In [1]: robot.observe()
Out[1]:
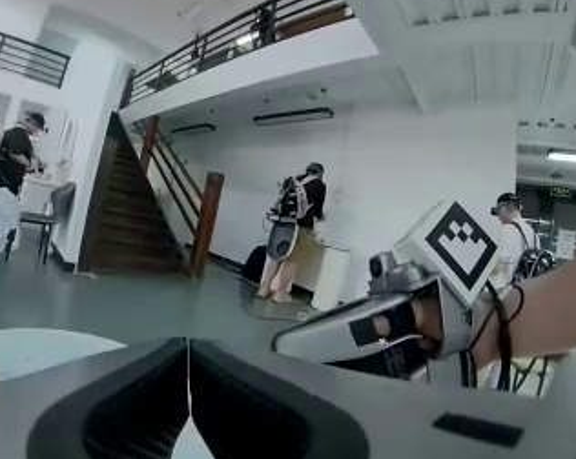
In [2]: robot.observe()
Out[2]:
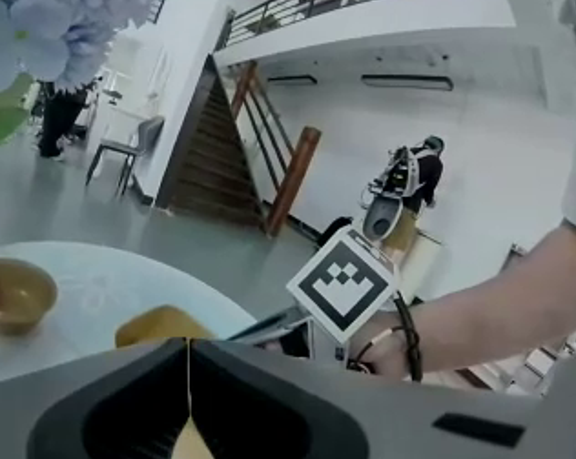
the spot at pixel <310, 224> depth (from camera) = 4.06m
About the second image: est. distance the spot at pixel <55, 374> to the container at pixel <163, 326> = 0.22m
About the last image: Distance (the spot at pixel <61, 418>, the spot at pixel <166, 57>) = 3.30m
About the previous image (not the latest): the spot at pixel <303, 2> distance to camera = 2.81m
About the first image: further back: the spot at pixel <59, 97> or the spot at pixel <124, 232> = The spot at pixel <59, 97>
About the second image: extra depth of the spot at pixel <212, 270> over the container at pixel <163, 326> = 1.48m
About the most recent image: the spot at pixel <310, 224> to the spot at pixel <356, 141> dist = 1.30m
